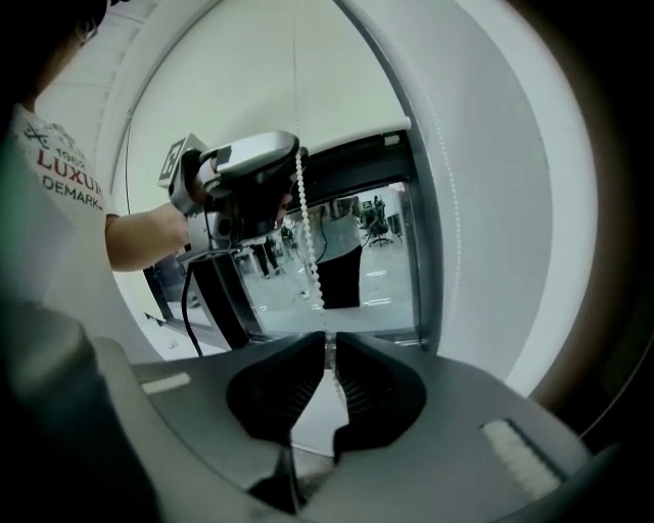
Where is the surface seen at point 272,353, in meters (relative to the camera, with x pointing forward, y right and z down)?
(0.064, -0.028, 0.046)

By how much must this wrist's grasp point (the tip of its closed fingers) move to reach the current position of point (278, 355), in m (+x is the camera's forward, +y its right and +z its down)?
(-0.042, -0.018, -0.007)

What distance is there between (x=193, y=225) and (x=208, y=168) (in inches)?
2.46

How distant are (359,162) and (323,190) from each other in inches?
4.16

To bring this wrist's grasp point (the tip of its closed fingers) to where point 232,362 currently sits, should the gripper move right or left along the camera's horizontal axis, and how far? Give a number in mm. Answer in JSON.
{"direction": "left", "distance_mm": 35}

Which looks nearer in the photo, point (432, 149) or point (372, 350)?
point (372, 350)

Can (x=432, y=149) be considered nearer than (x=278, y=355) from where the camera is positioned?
No

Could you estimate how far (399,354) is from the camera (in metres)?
0.066

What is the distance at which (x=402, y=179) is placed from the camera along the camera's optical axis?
1.051ft

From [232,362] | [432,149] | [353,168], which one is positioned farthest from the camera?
[353,168]

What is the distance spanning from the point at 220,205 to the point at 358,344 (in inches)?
7.58

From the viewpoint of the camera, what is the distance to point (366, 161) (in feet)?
1.017

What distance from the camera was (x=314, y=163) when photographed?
340 mm

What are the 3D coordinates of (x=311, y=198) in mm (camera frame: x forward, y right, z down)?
(373, -49, -151)

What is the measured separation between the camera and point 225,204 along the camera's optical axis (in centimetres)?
15.9

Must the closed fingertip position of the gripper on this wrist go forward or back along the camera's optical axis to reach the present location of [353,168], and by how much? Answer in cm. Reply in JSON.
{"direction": "forward", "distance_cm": 21.5}

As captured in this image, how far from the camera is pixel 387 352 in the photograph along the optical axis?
0.068m

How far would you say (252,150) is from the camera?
0.374 feet

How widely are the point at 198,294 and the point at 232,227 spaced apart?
0.689 m

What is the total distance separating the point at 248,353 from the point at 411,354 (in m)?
0.080

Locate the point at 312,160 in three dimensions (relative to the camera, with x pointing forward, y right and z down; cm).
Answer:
(33.8, -4.5, -23.8)

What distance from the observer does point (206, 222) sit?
0.134 meters

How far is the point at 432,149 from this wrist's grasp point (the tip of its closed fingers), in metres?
0.356

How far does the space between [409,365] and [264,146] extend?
185mm

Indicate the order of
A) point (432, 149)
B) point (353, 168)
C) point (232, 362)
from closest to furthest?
point (232, 362) < point (432, 149) < point (353, 168)

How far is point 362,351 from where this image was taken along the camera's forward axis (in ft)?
0.239
